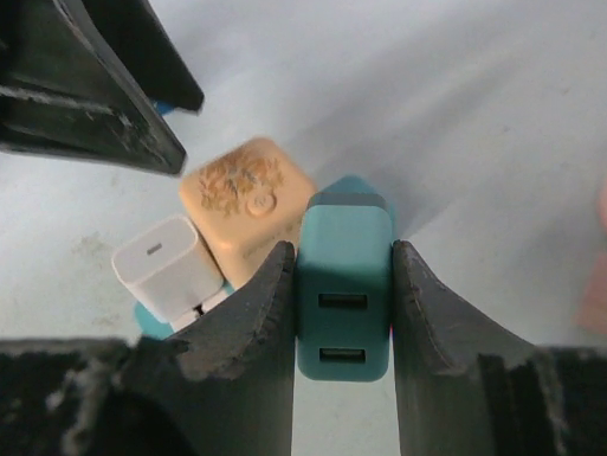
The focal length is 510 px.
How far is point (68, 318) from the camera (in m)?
0.315
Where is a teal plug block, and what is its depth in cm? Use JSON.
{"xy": [344, 250], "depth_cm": 13.3}
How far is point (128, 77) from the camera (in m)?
0.207
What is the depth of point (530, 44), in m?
0.471
